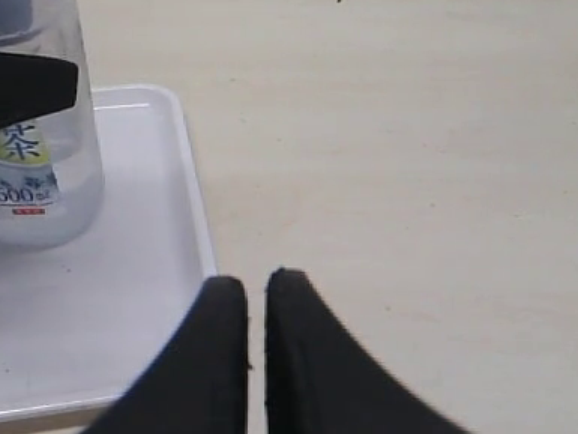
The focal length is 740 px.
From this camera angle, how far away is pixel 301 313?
0.327 feet

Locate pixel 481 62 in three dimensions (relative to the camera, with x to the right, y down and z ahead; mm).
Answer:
(149, -121, 583)

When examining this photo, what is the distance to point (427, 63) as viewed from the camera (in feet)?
1.90

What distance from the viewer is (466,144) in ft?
1.64

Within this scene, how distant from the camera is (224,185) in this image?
453 millimetres

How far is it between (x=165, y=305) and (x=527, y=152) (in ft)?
0.86

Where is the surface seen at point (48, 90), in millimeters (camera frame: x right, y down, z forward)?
(-102, -53, 305)

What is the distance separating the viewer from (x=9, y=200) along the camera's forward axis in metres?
0.37

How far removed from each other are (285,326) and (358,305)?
0.967ft

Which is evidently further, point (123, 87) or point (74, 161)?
point (123, 87)

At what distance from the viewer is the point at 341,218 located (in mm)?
436

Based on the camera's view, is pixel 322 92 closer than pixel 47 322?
No

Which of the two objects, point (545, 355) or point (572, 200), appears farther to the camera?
point (572, 200)

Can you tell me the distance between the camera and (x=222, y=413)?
0.08 metres

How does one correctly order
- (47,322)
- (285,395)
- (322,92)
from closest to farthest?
(285,395) → (47,322) → (322,92)

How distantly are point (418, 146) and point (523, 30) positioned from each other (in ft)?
0.67

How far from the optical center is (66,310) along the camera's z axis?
371mm

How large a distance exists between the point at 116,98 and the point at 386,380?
0.46 meters

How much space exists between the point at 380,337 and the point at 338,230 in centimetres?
7.7

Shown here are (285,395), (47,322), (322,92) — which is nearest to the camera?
(285,395)

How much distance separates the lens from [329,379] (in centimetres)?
8.3

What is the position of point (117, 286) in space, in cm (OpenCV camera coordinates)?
(-8.9, 3.6, 38.5)

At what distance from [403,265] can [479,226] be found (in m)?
0.06
